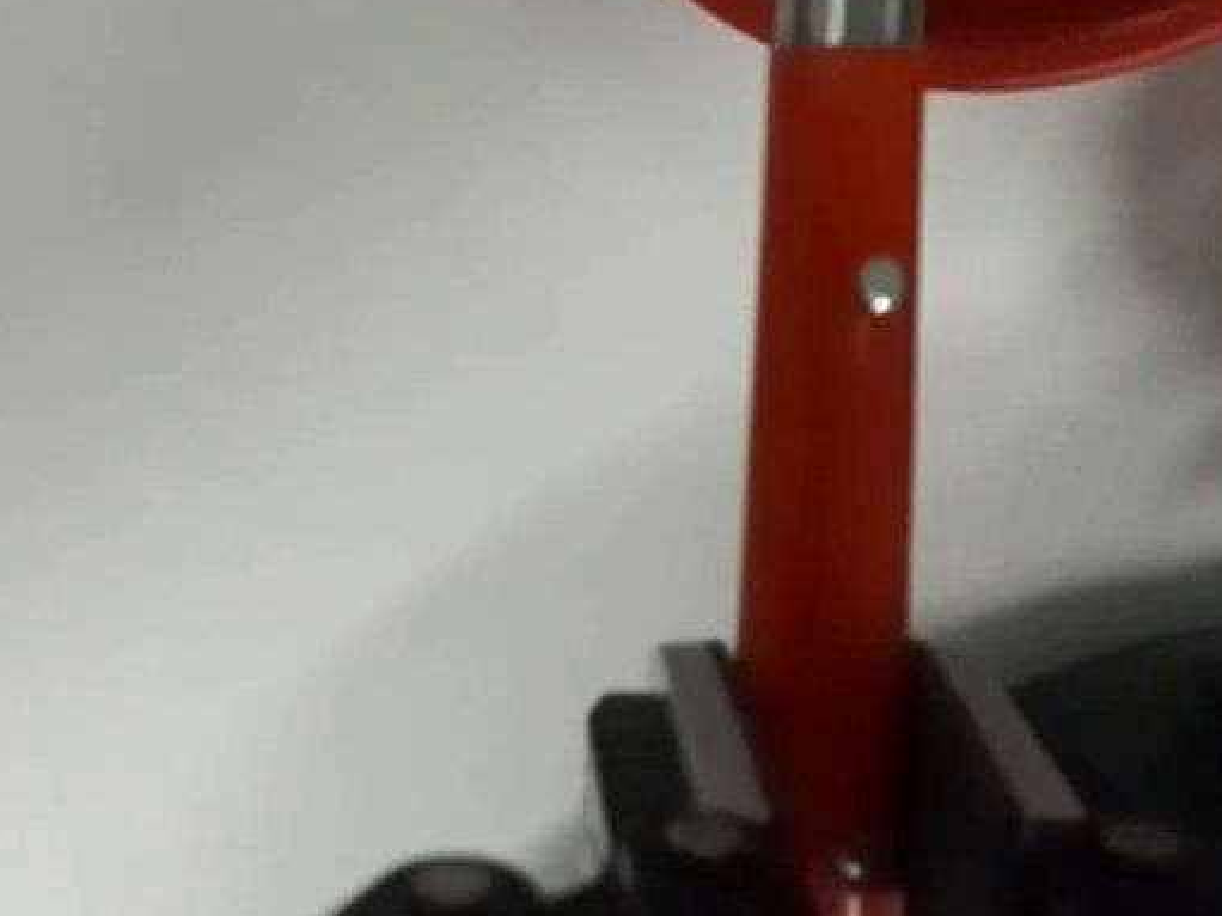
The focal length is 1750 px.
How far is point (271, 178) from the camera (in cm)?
27.8
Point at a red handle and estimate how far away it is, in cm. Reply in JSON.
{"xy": [823, 654], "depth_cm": 15.6}
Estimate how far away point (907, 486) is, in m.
0.159
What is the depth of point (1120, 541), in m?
0.360
